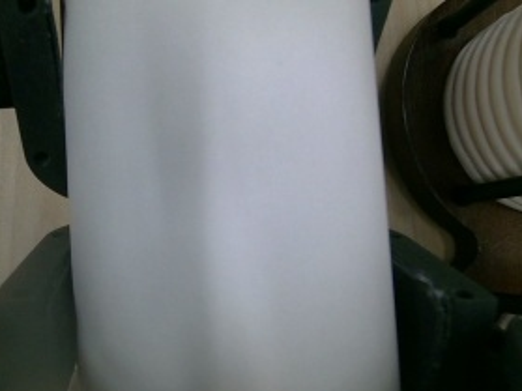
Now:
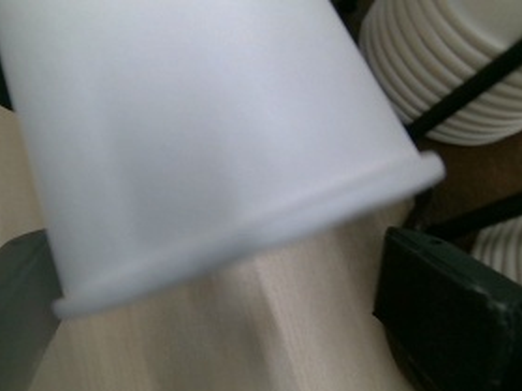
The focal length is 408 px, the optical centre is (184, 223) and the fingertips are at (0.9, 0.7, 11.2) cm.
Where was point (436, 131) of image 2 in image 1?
[504, 196]
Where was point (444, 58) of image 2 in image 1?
out of view
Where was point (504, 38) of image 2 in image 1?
out of view
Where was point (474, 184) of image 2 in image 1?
[520, 253]
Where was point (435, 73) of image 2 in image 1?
out of view
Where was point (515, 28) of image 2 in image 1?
out of view
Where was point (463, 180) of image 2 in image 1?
[512, 247]
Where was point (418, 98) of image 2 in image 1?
[498, 163]
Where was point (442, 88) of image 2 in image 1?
out of view
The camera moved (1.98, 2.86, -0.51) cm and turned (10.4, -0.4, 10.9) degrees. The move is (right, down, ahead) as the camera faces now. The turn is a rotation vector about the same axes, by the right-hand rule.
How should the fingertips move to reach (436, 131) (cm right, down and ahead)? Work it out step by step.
Match in image 1: (504, 196)
Lens distortion: small
With the camera's turn undone = (504, 196) rotated by (-10.4, 0.4, -10.9) degrees = (502, 210)
Shift in y = 210 − 131 = 79 px
Pixels from centre = 210 − 223 = -13 px
Depth = (focal length × move down − pixels from centre × move ahead) / shift = (408 × 2.86 − (-13) × (-0.51)) / 79 = (1166.88 − 6.63) / 79 = 1160.25 / 79 = 14.7 cm
Right of the camera = (x − centre x) × depth / focal length = (436 − 184) × 14.7 / 408 = 9.1 cm
Down from the camera = (y − centre y) × depth / focal length = (131 − 223) × 14.7 / 408 = -3.3 cm
From the fingertips = (right, down, depth) − fingertips = (9.1, -3.3, 14.7) − (0.9, 0.7, 11.2) = (8.2, -4.0, 3.5) cm
If I closed now, would that point be between the fingertips? no
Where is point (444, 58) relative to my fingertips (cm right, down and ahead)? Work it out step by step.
Match in image 1: out of view, so can't triangulate
Depth by eye ≈ 12.7 cm
Right of the camera = (x − centre x) × depth / focal length = (444 − 184) × 12.7 / 408 = 8.1 cm
Down from the camera = (y − centre y) × depth / focal length = (58 − 223) × 12.7 / 408 = -5.1 cm
From the fingertips = (right, down, depth) − fingertips = (8.1, -5.1, 12.7) − (0.9, 0.7, 11.2) = (7.2, -5.8, 1.5) cm
If I closed now, would that point be between the fingertips? no
